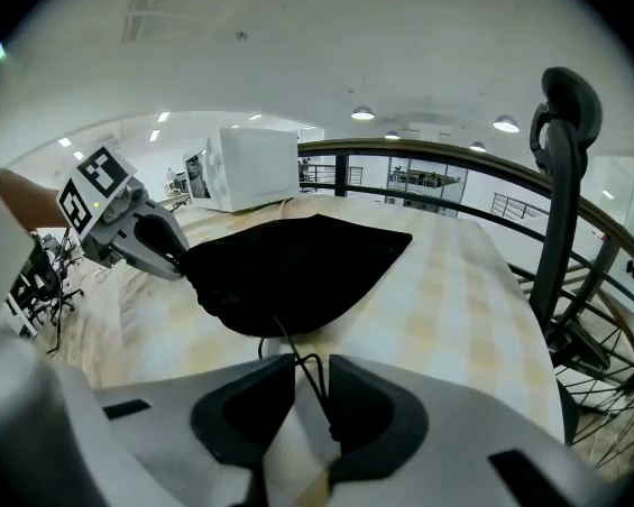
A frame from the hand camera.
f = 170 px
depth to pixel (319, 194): 78.5 cm.
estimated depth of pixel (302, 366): 10.8 cm.
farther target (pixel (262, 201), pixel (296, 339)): Pixel (262, 201).
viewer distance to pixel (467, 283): 19.0 cm.
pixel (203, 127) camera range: 413.3 cm.
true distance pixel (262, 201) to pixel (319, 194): 33.3 cm.
